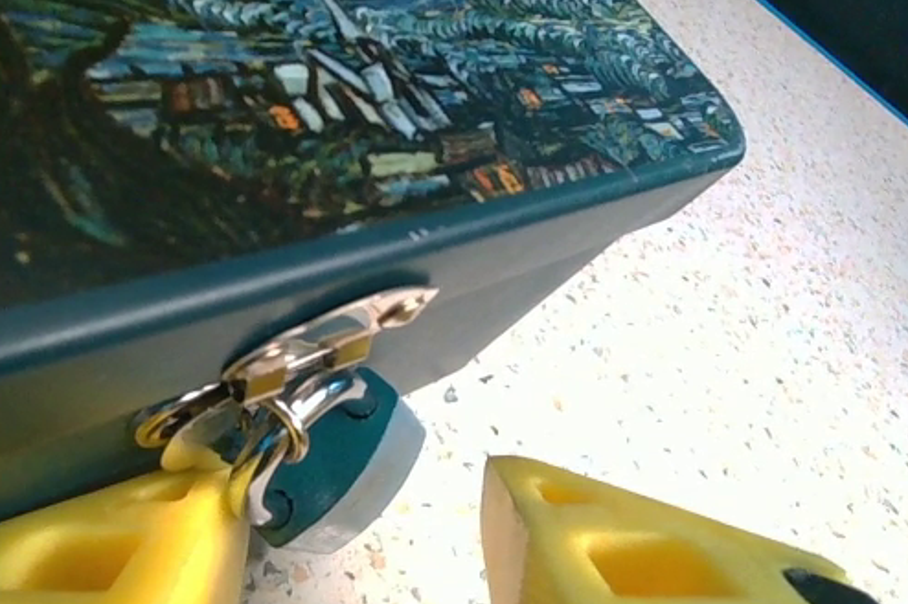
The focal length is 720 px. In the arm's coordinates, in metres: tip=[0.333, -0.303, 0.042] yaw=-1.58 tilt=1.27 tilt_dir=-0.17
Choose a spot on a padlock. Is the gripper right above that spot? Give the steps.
Padlock: pixel (351, 467)
Going straight down, the gripper lands at: (364, 492)
Gap right in the picture ≈ -0.007 m
Gap up in the picture ≈ -0.002 m
Picture right, in the arm's axes = (cos(yaw), sin(yaw)) = (cos(-1.58), sin(-1.58)) = (-0.009, -1.000)
Picture up, in the arm's axes = (-sin(yaw), cos(yaw)) = (1.000, -0.009)
Move = gap right * picture right + gap up * picture up = -0.007 * (-0.009, -1.000) + (-0.002) * (1.000, -0.009) = (-0.002, 0.007) m
Target = tip + move = (0.333, -0.303) + (-0.002, 0.007) = (0.331, -0.296) m
Distance to move = sqrt((-0.002)^2 + 0.007^2) = 0.007 m
Lined up (within 0.02 m)? 0.007 < 0.02, so yes
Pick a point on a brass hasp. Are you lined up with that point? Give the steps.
Brass hasp: pixel (348, 327)
Going straight down, the gripper lands at: (364, 492)
Gap right in the picture ≈ -0.017 m
Gap up in the picture ≈ 0.002 m
Picture right, in the arm's axes = (cos(yaw), sin(yaw)) = (cos(-1.58), sin(-1.58)) = (-0.009, -1.000)
Picture up, in the arm's axes = (-sin(yaw), cos(yaw)) = (1.000, -0.009)
Move = gap right * picture right + gap up * picture up = -0.017 * (-0.009, -1.000) + 0.002 * (1.000, -0.009) = (0.002, 0.017) m
Target = tip + move = (0.333, -0.303) + (0.002, 0.017) = (0.335, -0.286) m
Distance to move = sqrt(0.002^2 + 0.017^2) = 0.017 m
Lined up (within 0.02 m)? 0.017 < 0.02, so yes
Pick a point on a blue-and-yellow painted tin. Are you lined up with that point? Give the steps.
Blue-and-yellow painted tin: pixel (227, 65)
Going straight down, the gripper lands at: (364, 492)
Gap right in the picture ≈ -0.036 m
Gap up in the picture ≈ 0.018 m
Picture right, in the arm's axes = (cos(yaw), sin(yaw)) = (cos(-1.58), sin(-1.58)) = (-0.009, -1.000)
Picture up, in the arm's axes = (-sin(yaw), cos(yaw)) = (1.000, -0.009)
Move = gap right * picture right + gap up * picture up = -0.036 * (-0.009, -1.000) + 0.018 * (1.000, -0.009) = (0.018, 0.036) m
Target = tip + move = (0.333, -0.303) + (0.018, 0.036) = (0.351, -0.267) m
Distance to move = sqrt(0.018^2 + 0.036^2) = 0.040 m
Lined up (within 0.02 m)? 0.040 >= 0.02, so no
